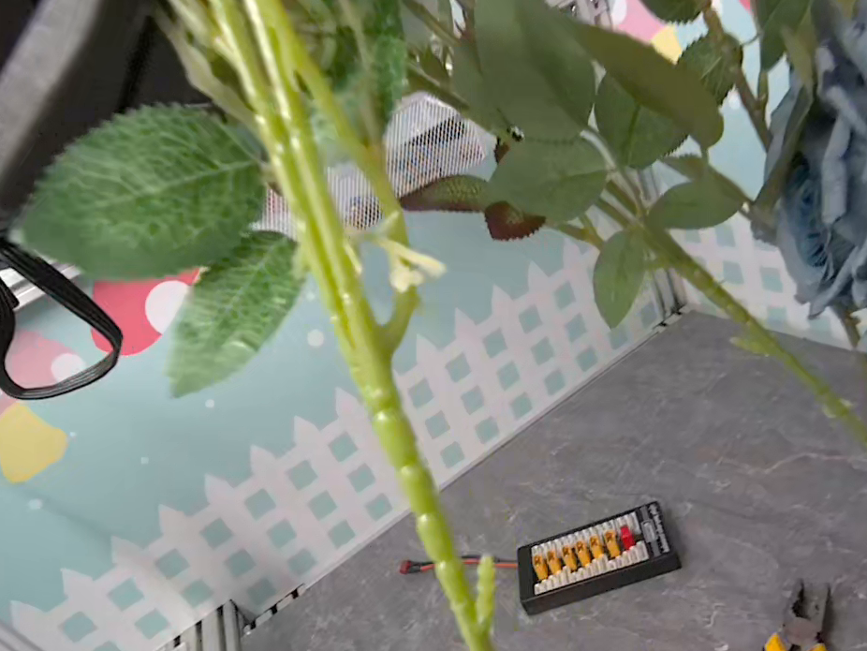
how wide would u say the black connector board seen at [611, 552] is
6.5 cm
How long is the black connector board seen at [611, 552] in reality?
14.3 cm
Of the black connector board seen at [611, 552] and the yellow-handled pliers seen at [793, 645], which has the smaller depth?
the yellow-handled pliers
